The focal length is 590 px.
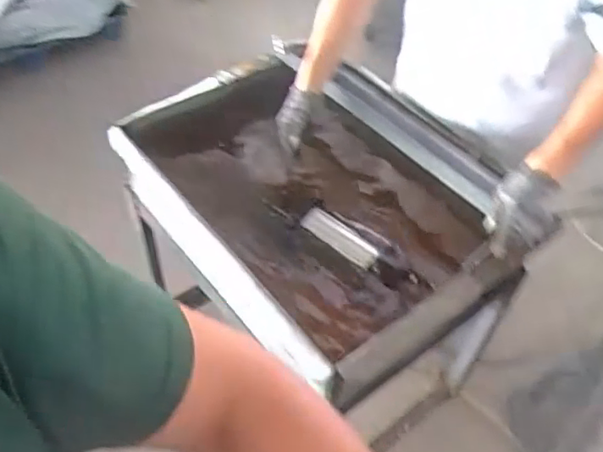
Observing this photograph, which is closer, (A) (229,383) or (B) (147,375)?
(B) (147,375)

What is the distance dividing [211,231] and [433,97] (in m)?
0.763

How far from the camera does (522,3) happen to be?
3.793 feet

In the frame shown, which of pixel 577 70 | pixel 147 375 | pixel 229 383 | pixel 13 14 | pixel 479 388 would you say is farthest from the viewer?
pixel 13 14

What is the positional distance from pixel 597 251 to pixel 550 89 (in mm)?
1159

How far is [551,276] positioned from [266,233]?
149.6cm

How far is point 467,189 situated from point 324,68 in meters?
0.418

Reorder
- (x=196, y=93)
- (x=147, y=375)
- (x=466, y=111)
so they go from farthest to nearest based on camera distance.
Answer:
1. (x=466, y=111)
2. (x=196, y=93)
3. (x=147, y=375)

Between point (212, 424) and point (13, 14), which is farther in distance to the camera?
point (13, 14)

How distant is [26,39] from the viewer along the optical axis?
214.8 cm

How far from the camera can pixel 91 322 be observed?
306 mm

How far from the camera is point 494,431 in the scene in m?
1.482

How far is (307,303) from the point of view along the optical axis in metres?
1.056

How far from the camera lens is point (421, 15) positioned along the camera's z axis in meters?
1.268

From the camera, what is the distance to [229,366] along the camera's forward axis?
389mm

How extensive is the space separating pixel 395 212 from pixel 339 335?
33.5cm

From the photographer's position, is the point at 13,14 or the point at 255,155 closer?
the point at 255,155

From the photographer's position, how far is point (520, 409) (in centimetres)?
175.4

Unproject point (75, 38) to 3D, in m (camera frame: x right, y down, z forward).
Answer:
(-0.833, -0.692, 2.180)

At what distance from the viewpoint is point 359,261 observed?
114.3 cm

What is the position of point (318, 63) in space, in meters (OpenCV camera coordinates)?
(0.037, -0.363, 1.313)

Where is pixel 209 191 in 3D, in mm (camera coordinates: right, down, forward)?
(-190, -71, 1220)

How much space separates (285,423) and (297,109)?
854mm
